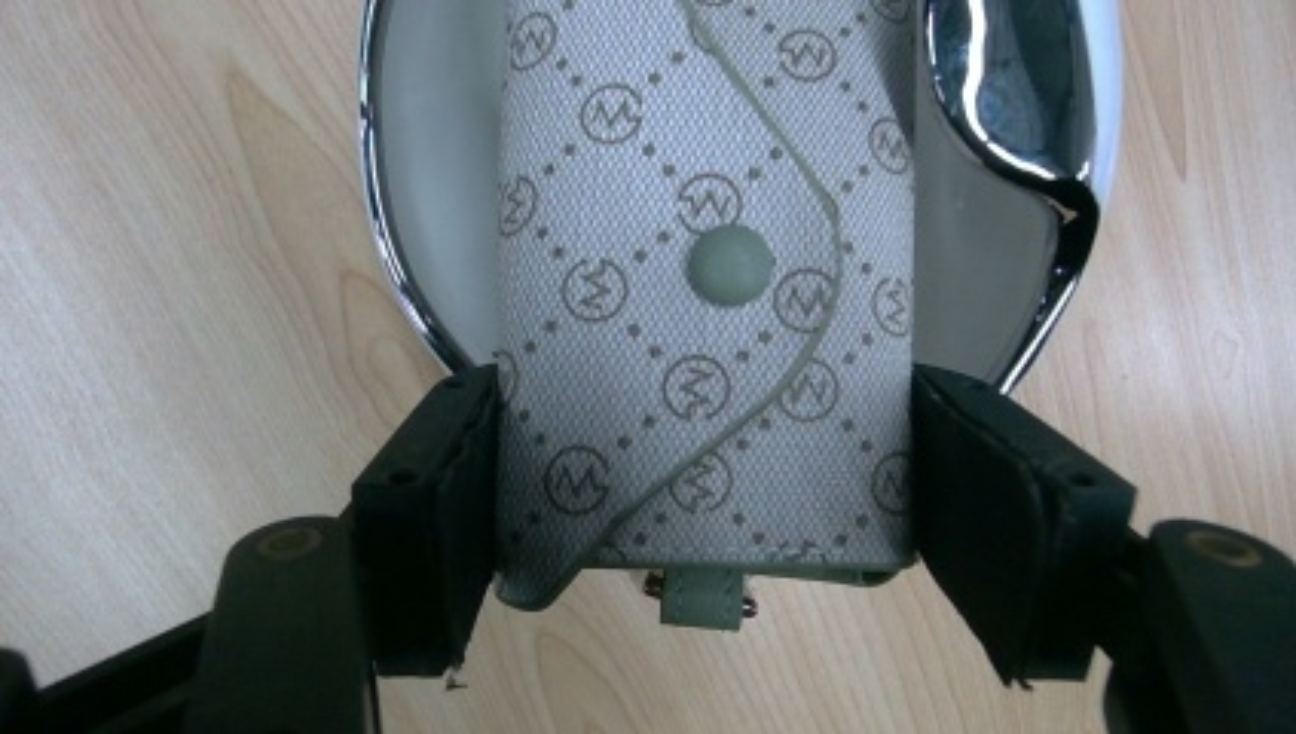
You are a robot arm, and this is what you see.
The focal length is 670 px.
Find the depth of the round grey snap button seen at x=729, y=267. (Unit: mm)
Somewhere near 77 mm.
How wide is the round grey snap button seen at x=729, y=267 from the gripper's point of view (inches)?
Around 0.4 in across.
